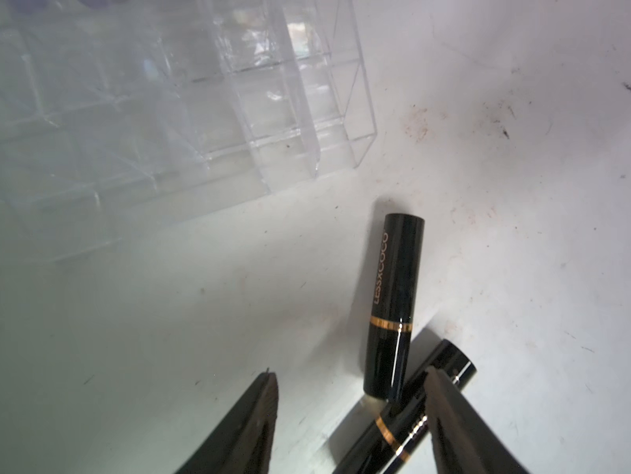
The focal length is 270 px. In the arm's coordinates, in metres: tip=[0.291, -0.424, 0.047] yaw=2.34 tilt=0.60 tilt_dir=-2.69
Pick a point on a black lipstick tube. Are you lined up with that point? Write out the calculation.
Black lipstick tube: at (391, 321)
Spot straight below the gripper: (338, 350)
Offset right in the image ~ 0.021 m
Offset up in the image ~ 0.016 m
Image right, in the arm's axes = (cos(yaw), sin(yaw)) = (cos(2.34), sin(2.34)) = (-0.696, 0.718)
Image up, in the arm's axes = (-sin(yaw), cos(yaw)) = (-0.718, -0.696)
Move = offset right * image right + offset up * image up = 0.021 * (-0.696, 0.718) + 0.016 * (-0.718, -0.696) = (-0.026, 0.004) m
Goal = tip + move = (0.291, -0.424) + (-0.026, 0.004) = (0.265, -0.420) m
Distance to move = sqrt((-0.026)**2 + 0.004**2) = 0.026 m
Lined up (within 0.02 m)? 0.026 >= 0.02, so no
